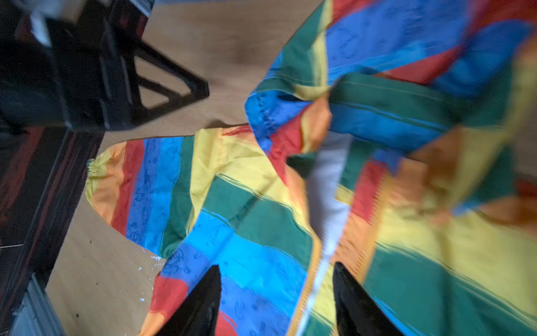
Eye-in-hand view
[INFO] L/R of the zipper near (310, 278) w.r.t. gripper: right
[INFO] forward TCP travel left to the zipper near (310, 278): 7.1cm
